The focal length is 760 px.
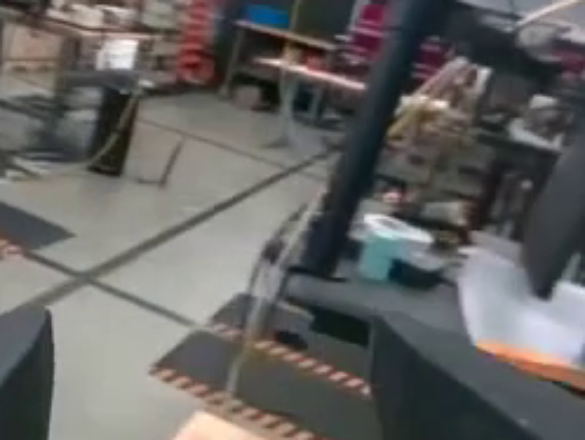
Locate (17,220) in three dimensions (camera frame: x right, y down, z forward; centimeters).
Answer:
(-125.7, 0.2, 333.0)

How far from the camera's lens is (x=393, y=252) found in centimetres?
105.3

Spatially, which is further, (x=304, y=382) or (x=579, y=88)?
(x=304, y=382)

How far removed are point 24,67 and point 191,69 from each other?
1659mm

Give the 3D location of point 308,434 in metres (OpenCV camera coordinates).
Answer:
(0.041, 0.679, 2.478)

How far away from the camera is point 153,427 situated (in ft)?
7.345

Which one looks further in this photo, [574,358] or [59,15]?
[59,15]

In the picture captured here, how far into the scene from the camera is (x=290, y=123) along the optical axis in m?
6.232

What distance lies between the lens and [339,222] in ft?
3.250

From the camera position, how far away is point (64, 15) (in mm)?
4391

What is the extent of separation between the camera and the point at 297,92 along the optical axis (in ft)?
20.283

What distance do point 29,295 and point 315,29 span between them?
3.725 m

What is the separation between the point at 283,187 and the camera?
5.162m

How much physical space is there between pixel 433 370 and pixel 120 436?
2.190 metres

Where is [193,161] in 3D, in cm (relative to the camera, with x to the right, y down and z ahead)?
(-68.5, -40.0, 516.5)

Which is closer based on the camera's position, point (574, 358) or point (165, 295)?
point (574, 358)

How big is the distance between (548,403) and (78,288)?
2989mm

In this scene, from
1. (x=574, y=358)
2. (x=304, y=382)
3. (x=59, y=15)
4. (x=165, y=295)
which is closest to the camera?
(x=574, y=358)

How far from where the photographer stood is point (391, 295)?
3.302 feet

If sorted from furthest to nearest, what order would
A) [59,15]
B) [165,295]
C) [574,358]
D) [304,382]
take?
[59,15], [165,295], [304,382], [574,358]

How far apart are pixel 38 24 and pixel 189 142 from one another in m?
1.689

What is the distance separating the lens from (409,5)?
3.020 feet

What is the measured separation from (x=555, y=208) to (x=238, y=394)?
1754 millimetres
